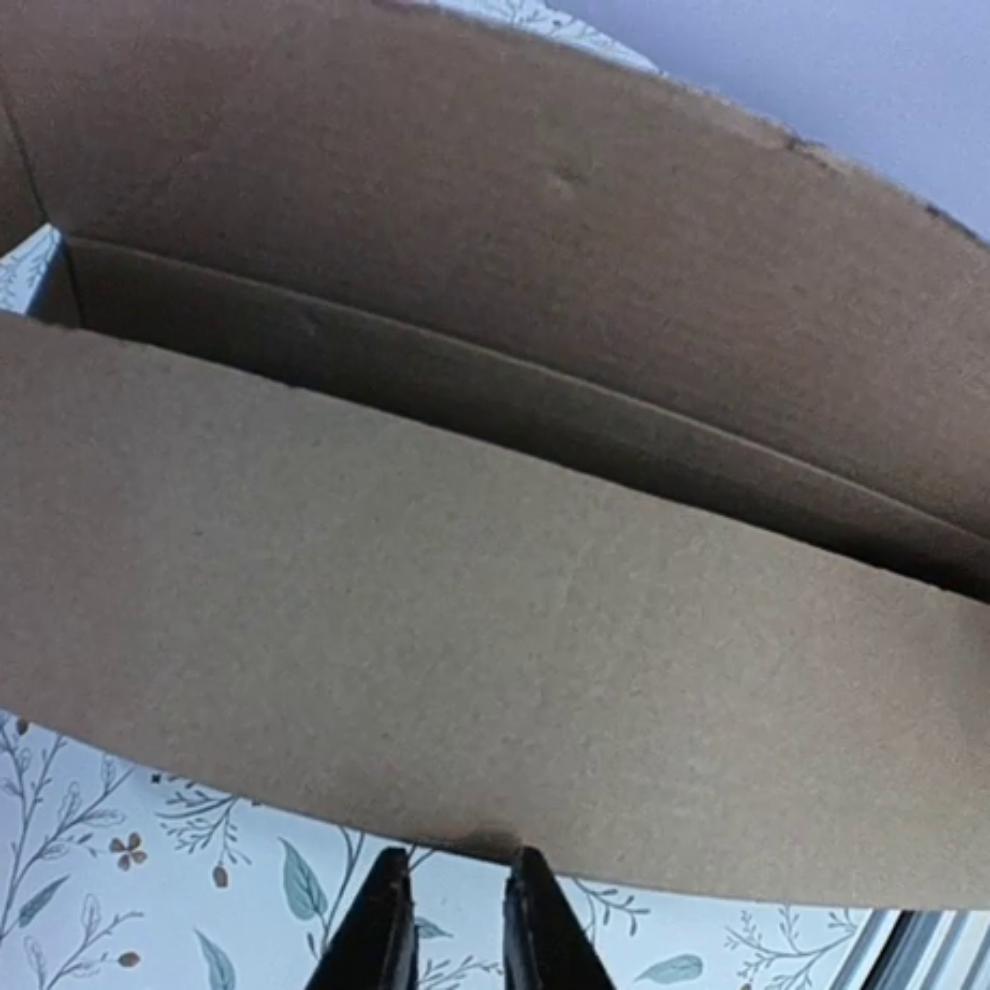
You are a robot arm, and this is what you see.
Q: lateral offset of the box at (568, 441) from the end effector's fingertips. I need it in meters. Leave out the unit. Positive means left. -0.020
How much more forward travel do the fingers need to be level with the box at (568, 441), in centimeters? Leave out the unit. 6.9
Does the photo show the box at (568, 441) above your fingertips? yes
